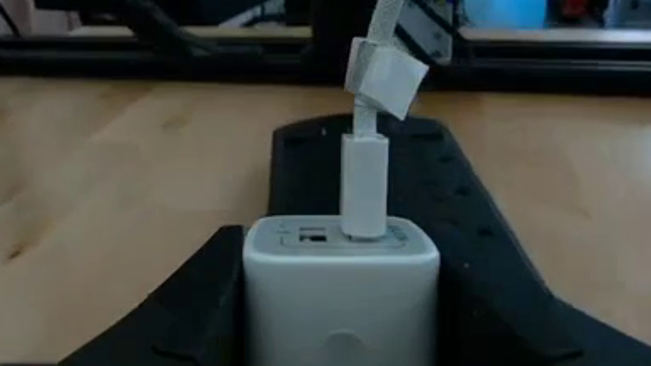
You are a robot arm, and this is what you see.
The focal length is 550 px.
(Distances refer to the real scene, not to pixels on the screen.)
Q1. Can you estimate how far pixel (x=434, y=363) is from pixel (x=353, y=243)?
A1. In the real scene, pixel (x=353, y=243) and pixel (x=434, y=363) are separated by 2.3 centimeters, point to point.

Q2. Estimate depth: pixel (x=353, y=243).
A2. The photo places pixel (x=353, y=243) at a depth of 9.1 centimeters.

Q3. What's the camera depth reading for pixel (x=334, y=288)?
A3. Pixel (x=334, y=288) lies at roughly 8.5 centimeters from the camera.

